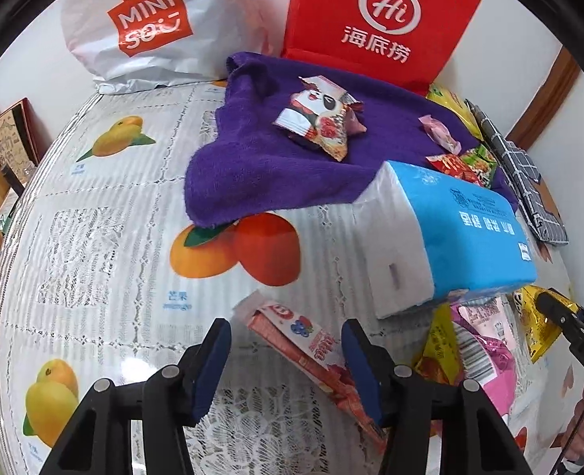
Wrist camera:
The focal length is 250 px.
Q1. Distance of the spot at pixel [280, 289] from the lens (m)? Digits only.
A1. 0.143

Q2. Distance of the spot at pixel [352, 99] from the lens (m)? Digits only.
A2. 0.225

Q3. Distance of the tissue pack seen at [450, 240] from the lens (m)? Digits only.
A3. 0.112

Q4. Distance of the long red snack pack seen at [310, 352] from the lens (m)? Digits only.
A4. 0.109

